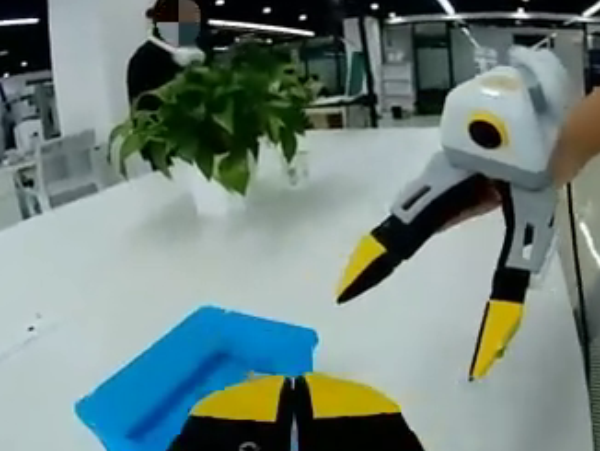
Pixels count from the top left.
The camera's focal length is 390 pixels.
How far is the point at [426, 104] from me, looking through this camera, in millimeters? 5537 millimeters
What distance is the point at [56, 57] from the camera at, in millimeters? 3047 millimeters
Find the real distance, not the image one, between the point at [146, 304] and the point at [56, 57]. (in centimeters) 382.9 centimeters
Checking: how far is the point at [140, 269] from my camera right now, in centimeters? 56.1 centimeters
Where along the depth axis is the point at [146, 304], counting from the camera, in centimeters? 46.4 centimeters
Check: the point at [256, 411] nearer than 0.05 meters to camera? No
